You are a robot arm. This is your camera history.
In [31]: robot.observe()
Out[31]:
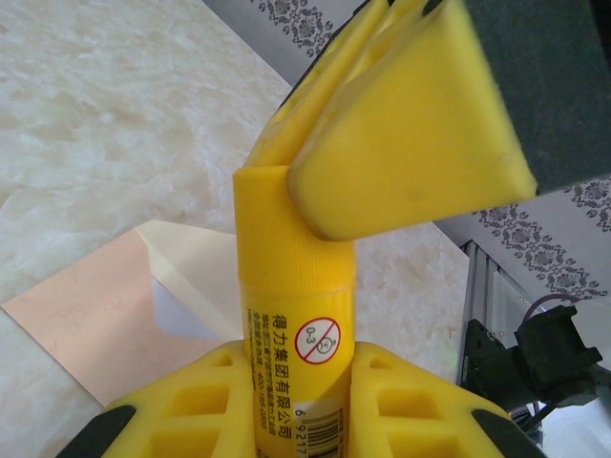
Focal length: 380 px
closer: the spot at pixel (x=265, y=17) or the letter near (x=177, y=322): The letter near (x=177, y=322)
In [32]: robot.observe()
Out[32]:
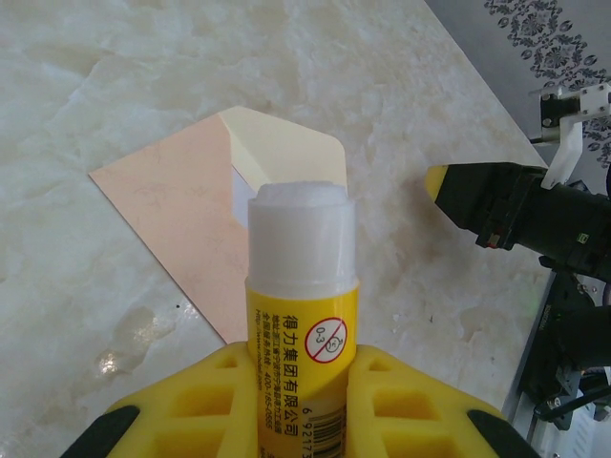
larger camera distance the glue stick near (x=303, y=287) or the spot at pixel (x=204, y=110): The spot at pixel (x=204, y=110)
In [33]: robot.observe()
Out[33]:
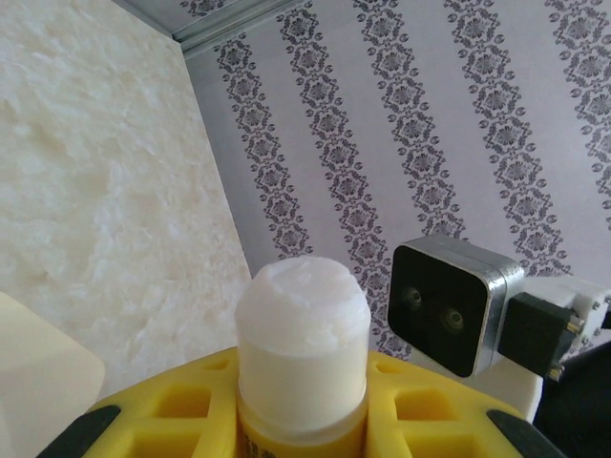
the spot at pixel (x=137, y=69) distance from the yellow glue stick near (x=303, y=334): 0.569m
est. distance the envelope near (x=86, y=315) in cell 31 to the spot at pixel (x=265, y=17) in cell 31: 0.621m
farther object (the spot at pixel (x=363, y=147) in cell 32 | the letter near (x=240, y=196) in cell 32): The spot at pixel (x=363, y=147) in cell 32
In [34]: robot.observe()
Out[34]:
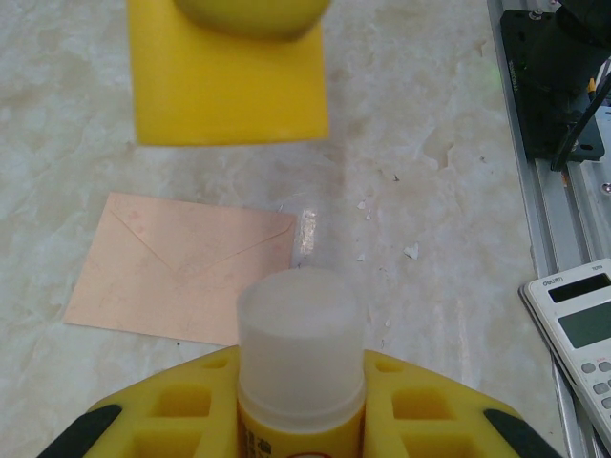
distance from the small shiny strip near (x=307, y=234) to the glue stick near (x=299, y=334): 0.253m
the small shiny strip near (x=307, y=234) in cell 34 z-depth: 0.312m
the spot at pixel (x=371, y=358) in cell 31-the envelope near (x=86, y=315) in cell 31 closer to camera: The spot at pixel (x=371, y=358) in cell 31
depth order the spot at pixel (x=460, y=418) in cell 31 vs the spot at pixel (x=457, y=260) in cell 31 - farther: The spot at pixel (x=457, y=260) in cell 31
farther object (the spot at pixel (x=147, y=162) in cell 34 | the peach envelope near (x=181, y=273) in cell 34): The spot at pixel (x=147, y=162) in cell 34
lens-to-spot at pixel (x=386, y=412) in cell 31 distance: 0.073m
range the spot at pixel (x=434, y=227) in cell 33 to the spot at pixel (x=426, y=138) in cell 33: 0.152m
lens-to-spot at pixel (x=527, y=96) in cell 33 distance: 0.588m
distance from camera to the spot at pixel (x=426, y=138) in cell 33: 0.635m
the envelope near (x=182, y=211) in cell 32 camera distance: 0.261m
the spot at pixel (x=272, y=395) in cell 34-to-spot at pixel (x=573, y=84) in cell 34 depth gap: 0.290m
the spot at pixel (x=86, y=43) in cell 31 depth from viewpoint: 0.423m
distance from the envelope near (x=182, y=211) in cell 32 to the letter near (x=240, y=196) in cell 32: 0.046m
